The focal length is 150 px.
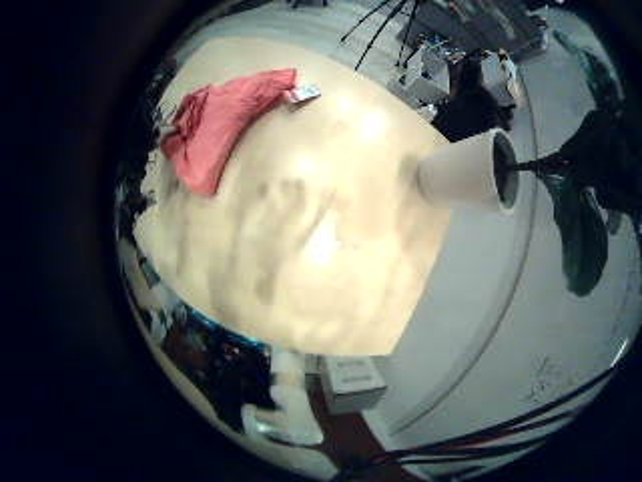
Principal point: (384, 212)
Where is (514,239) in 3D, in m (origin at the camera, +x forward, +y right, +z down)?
(0.603, 0.654, 0.140)

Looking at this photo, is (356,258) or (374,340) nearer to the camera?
(356,258)

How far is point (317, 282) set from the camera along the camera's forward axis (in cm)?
30.8

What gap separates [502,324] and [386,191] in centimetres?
79.5

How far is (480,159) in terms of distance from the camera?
23.6 centimetres

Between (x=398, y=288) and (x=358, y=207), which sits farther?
(x=398, y=288)

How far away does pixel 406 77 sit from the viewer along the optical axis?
975 mm

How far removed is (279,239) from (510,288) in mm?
909

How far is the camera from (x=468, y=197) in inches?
11.26

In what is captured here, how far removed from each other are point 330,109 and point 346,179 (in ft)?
0.569

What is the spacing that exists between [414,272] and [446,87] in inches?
51.22

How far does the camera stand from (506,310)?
497 mm

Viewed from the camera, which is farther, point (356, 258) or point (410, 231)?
point (410, 231)

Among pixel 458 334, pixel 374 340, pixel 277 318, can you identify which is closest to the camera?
pixel 277 318

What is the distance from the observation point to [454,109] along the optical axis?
939 mm

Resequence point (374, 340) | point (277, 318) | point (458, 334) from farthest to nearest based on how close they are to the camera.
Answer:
point (458, 334)
point (374, 340)
point (277, 318)

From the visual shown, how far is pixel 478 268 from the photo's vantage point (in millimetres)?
715

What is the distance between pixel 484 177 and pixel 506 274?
65.1cm

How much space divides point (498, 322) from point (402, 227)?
70.3 centimetres

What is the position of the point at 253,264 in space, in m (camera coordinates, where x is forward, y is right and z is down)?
(0.245, -0.280, 0.110)

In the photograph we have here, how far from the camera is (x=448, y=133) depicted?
1.188 meters

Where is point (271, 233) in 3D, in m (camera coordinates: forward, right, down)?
(0.263, -0.233, 0.045)

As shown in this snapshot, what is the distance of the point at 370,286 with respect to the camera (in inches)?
14.34
